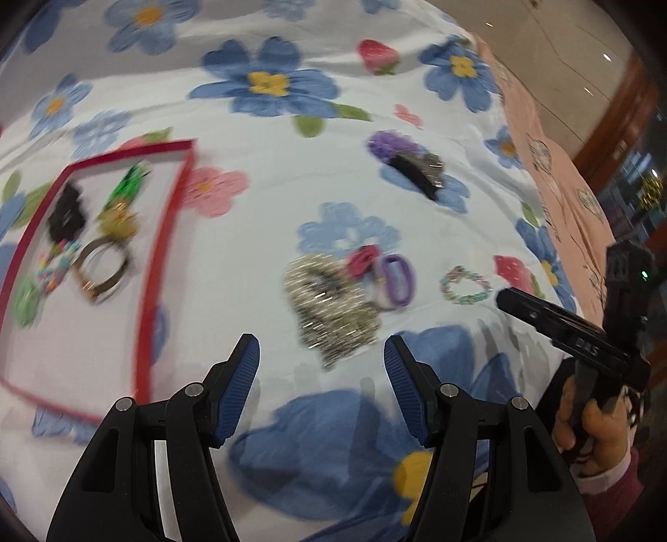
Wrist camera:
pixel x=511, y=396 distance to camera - 7.3 inches
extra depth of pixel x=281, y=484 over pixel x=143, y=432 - 2.1 inches
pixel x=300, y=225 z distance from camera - 9.5 inches
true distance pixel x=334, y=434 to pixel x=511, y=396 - 7.8 inches
